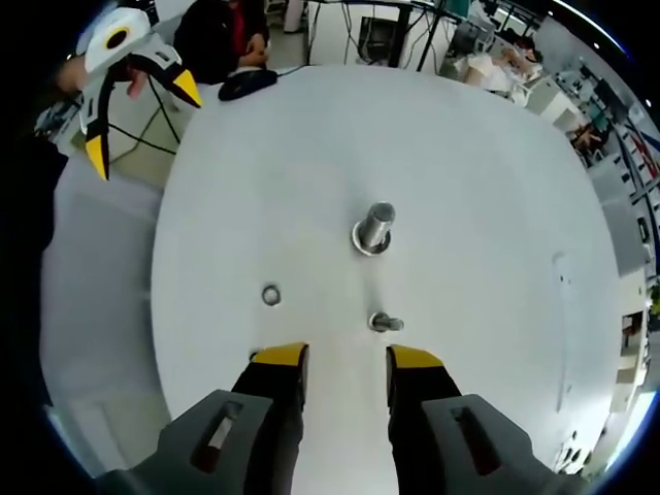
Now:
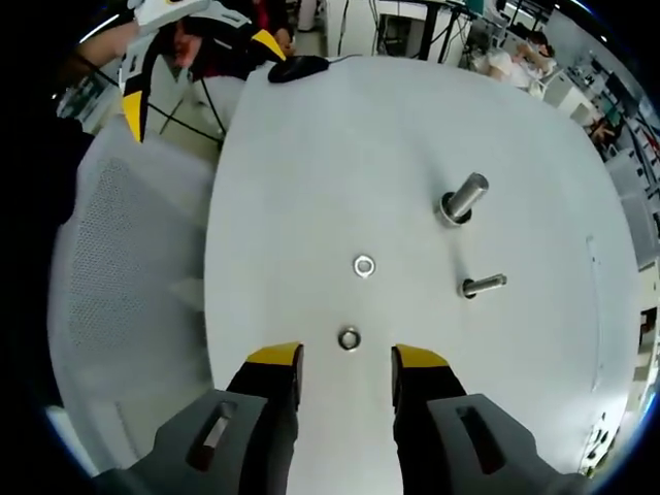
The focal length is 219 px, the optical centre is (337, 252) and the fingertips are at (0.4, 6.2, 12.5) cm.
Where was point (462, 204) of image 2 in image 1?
[373, 236]
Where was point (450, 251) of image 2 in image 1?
[363, 281]
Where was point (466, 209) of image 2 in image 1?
[379, 240]
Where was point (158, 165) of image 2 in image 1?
[113, 193]
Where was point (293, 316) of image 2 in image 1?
[213, 337]
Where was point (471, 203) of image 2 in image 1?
[380, 236]
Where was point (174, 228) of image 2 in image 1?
[128, 249]
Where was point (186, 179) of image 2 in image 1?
[137, 205]
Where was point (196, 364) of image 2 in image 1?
[147, 374]
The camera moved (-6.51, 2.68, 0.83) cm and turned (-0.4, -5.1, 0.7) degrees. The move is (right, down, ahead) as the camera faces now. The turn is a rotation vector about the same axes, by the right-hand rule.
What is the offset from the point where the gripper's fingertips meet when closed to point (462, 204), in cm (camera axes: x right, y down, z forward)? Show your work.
Same point in image 1: (373, 236)
Lens distortion: too large to triangulate
Depth ≈ 16.4 cm
Right of the camera ≈ 10.8 cm
Down from the camera ≈ -4.1 cm
Offset = (right, down, depth) - fingertips = (10.8, -4.1, 16.4) - (0.4, 6.2, 12.5) = (10.4, -10.3, 3.9) cm
Between the fingers? no
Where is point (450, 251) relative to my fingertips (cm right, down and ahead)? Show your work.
Same point in image 1: (363, 281)
Lens distortion: too large to triangulate
Depth ≈ 19.0 cm
Right of the camera ≈ 10.8 cm
Down from the camera ≈ -0.1 cm
Offset = (right, down, depth) - fingertips = (10.8, -0.1, 19.0) - (0.4, 6.2, 12.5) = (10.4, -6.3, 6.5) cm
Between the fingers? no
